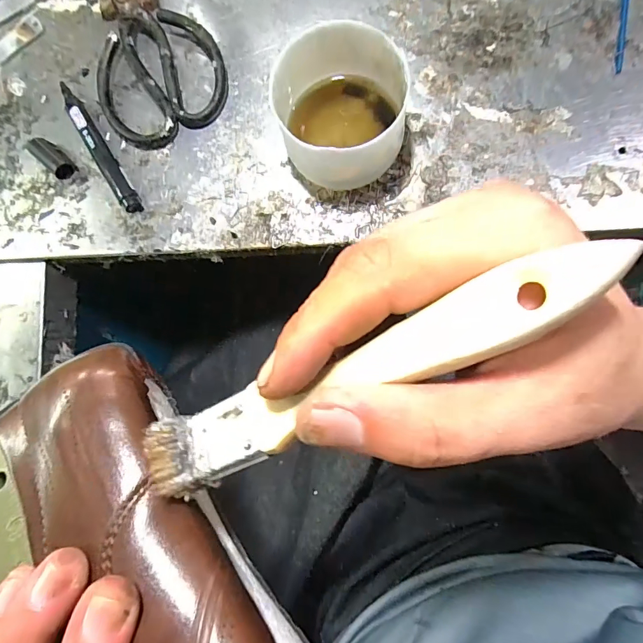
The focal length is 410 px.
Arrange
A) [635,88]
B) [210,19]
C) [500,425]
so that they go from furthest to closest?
[210,19] → [635,88] → [500,425]

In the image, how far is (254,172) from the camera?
33.0 cm

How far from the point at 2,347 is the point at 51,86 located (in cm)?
23.1

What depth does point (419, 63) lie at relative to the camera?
324 millimetres

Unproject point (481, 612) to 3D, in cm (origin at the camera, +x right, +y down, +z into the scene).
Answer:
(10.6, 19.3, 27.1)

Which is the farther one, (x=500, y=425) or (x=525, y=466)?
(x=525, y=466)

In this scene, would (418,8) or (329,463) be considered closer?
(418,8)

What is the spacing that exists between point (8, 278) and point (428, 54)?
396 millimetres

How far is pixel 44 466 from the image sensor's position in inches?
6.30

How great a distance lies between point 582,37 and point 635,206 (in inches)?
5.40

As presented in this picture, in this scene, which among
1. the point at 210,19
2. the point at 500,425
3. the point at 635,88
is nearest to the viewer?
the point at 500,425

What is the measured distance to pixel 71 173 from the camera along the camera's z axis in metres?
0.346

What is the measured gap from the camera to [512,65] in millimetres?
315

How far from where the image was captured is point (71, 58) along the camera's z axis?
1.173 feet

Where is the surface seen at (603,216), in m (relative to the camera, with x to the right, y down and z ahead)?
(0.206, -0.076, 0.298)

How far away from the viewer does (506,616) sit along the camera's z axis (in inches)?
10.29

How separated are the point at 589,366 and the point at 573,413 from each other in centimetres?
1.3

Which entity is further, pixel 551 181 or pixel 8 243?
pixel 8 243

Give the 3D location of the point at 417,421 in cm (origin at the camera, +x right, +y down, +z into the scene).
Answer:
(2.4, 2.5, 10.1)

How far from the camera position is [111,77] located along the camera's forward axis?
1.132 feet

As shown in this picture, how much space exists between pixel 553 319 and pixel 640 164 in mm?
300

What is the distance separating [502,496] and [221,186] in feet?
1.174

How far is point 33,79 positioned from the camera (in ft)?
1.177
